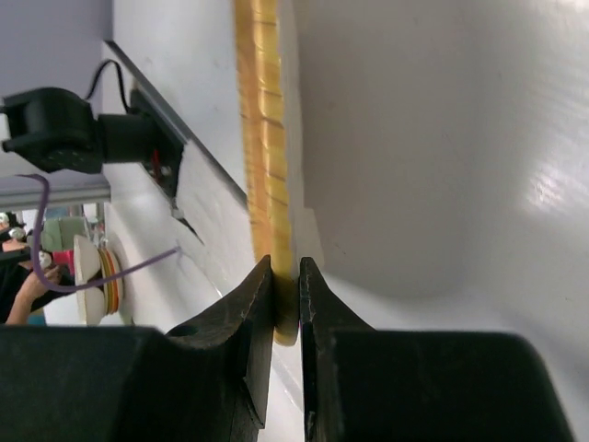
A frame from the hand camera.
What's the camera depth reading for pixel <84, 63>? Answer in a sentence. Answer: Relative to the camera, pixel <84, 63> sits at a depth of 646 millimetres.
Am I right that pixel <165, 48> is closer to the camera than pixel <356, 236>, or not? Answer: no
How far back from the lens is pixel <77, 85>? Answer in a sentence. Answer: Pixel <77, 85> sits 662 millimetres from the camera.
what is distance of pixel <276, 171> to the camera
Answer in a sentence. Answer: From where the picture was taken, pixel <276, 171> is about 117 millimetres away.
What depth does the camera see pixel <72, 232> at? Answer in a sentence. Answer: From the lens, pixel <72, 232> is about 850 millimetres away.
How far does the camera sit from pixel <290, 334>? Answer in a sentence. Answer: In camera coordinates, pixel <290, 334> has a depth of 131 millimetres.
